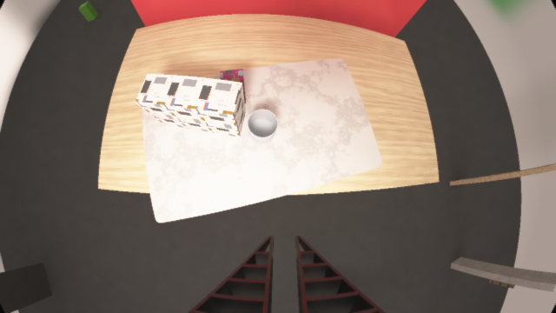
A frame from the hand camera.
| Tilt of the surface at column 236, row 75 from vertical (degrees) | 90 degrees |
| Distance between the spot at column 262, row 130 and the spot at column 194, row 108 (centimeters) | 19 centimetres |
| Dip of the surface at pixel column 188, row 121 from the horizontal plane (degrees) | 90 degrees |
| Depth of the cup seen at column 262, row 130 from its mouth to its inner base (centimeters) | 5 centimetres |
